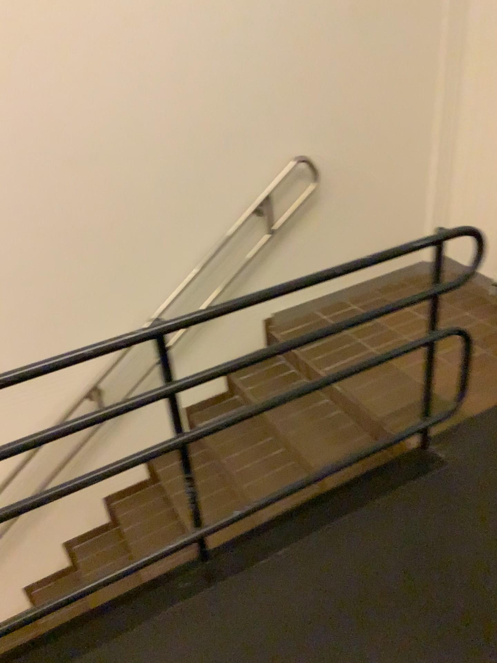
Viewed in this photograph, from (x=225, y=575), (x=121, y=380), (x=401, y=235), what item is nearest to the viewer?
(x=225, y=575)

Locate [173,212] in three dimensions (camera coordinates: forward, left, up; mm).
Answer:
(2555, 345, 522)

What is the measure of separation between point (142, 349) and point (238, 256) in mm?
679

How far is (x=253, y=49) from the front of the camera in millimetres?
2404

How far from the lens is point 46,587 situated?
9.88 feet

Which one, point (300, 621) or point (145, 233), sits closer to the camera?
point (300, 621)

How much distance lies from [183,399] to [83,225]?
43.6 inches

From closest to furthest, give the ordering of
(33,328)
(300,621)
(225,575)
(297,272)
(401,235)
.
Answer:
1. (300,621)
2. (225,575)
3. (33,328)
4. (297,272)
5. (401,235)

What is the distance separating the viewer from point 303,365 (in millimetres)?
2795

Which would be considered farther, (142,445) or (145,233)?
(142,445)

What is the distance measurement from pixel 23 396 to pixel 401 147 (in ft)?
7.69

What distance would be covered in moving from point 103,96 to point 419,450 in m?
1.88

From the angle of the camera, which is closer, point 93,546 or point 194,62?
point 194,62

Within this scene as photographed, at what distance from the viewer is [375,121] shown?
9.38 ft

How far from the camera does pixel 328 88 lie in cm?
266

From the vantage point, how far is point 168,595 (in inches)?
66.3

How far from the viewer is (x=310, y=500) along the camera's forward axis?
1934 mm

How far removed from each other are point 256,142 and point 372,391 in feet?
4.23

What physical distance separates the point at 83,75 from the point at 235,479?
1.90m

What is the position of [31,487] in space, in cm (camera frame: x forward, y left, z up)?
(263, 104, -78)

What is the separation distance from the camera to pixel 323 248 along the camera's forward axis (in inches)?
119

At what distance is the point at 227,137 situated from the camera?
253 cm

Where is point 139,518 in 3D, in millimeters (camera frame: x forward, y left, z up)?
(2945, 579, -1041)
